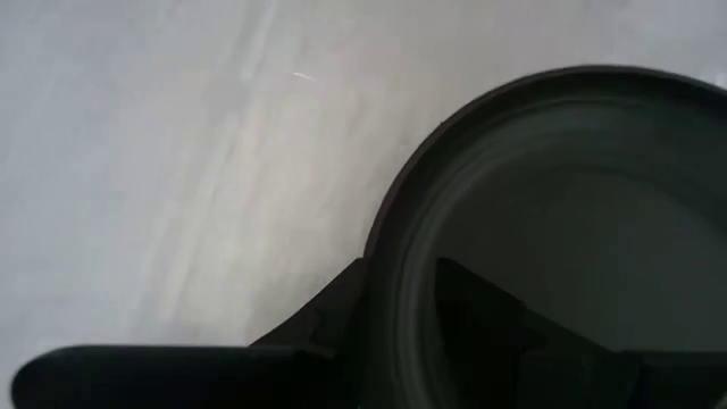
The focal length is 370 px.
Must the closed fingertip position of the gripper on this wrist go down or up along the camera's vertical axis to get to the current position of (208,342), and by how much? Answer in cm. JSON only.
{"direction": "down", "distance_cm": 2.5}

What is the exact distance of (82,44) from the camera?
5.35 inches

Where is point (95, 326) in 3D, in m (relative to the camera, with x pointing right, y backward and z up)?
(-0.085, -0.114, -0.037)

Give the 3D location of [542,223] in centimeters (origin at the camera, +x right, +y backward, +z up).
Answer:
(6.9, -14.3, -0.6)

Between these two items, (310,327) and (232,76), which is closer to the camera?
(310,327)

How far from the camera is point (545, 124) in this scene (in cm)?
14.7

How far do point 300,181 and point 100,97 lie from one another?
78 mm

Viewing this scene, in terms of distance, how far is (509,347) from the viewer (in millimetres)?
61

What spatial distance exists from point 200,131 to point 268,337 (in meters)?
0.102

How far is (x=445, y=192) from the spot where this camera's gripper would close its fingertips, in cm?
4.4

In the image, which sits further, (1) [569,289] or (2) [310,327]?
(1) [569,289]

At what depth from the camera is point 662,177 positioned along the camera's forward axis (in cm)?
15.1

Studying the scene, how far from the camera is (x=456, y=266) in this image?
0.321ft

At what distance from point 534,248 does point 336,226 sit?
0.076 m

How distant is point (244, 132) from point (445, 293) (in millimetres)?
95

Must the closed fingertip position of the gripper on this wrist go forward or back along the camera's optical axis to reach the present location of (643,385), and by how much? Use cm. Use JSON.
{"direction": "back", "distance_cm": 7.4}

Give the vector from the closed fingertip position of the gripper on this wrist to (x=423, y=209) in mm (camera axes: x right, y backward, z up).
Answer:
(11, -27, 19)

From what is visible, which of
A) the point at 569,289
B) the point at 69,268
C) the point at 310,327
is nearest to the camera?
the point at 310,327

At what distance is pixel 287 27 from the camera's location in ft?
0.506

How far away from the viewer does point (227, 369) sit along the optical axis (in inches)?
1.38

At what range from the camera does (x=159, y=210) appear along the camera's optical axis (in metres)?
0.127

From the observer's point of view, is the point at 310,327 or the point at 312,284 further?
the point at 312,284

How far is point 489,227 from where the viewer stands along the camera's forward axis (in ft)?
0.460

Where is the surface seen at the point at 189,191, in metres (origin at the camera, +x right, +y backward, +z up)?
(-0.063, -0.130, 0.006)

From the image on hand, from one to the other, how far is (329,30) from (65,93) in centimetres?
10.3

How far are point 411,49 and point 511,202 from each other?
0.080 m

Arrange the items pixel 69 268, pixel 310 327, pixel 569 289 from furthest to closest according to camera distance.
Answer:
1. pixel 569 289
2. pixel 69 268
3. pixel 310 327
